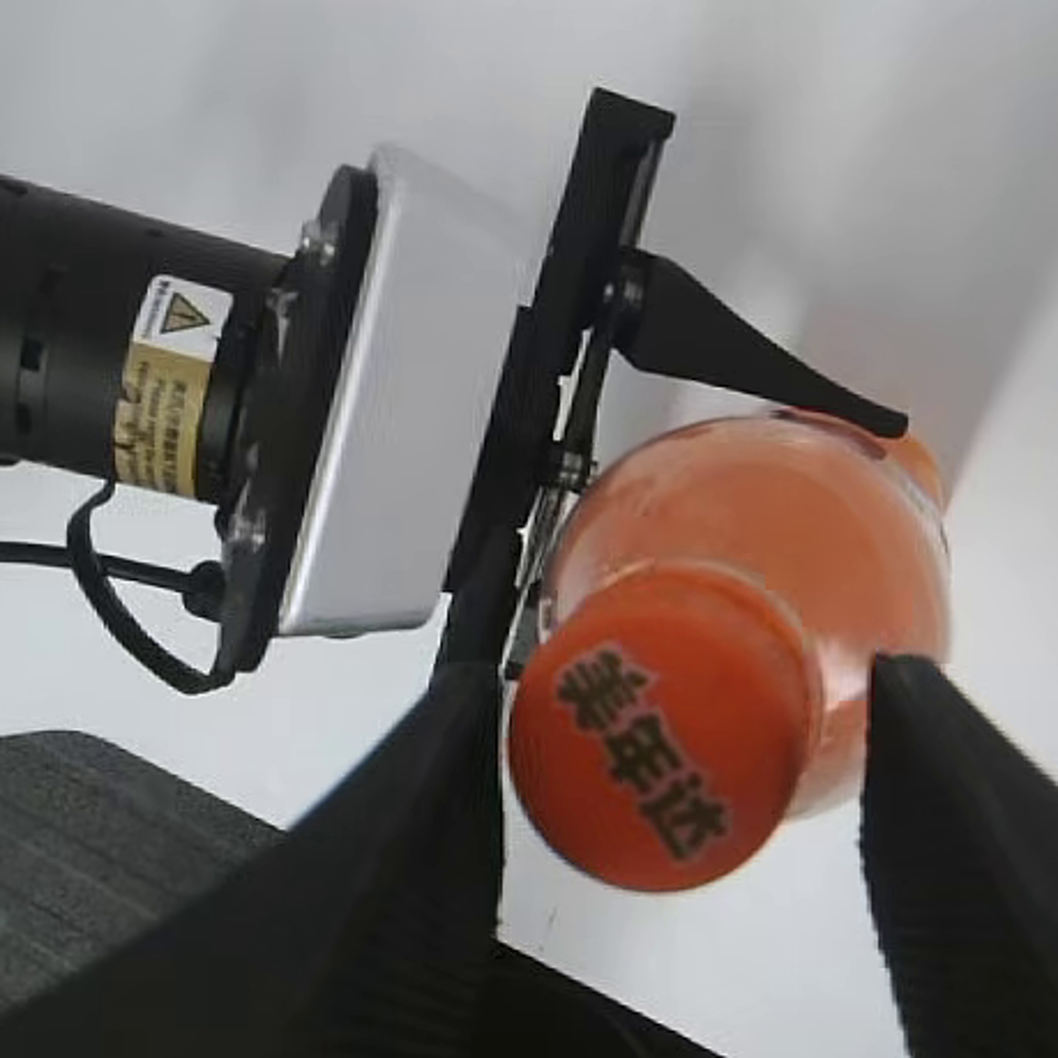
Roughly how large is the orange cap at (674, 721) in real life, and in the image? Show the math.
True span ≈ 3.3 cm
Edge pixels: (552, 844), (783, 613)
Span in pixels = √((783 − 552)² + (844 − 613)²) = 327 px
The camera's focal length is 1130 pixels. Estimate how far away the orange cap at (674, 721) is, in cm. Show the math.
Distance from the camera = focal length × true span ÷ span in pixels = 1130 × 3.3 ÷ 327 = 11.4 cm
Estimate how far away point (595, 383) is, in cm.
24.0
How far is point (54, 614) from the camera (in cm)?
40.7
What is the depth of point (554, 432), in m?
0.24
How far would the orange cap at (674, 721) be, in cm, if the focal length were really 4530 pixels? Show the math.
Distance from the camera = focal length × true span ÷ span in pixels = 4530 × 3.3 ÷ 327 = 45.7 cm
